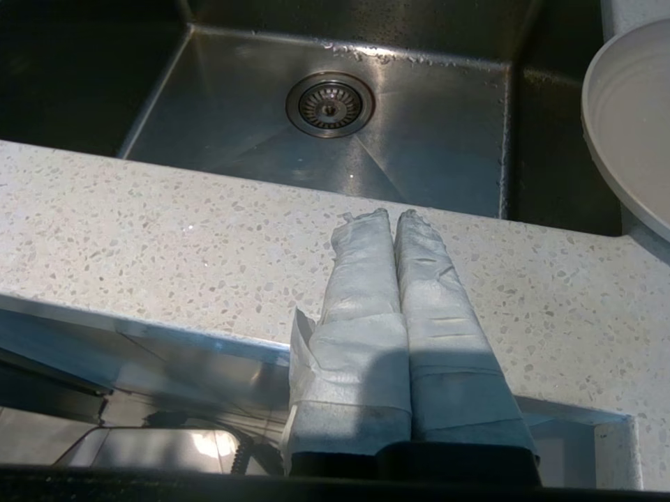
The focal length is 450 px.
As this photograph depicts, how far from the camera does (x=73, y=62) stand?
1.566ft

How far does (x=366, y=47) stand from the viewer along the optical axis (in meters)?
0.631

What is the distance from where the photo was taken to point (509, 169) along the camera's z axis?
52.3cm

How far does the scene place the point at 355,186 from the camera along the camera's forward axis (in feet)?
1.758

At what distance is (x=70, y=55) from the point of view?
0.474 metres

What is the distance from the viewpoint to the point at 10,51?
0.408 meters
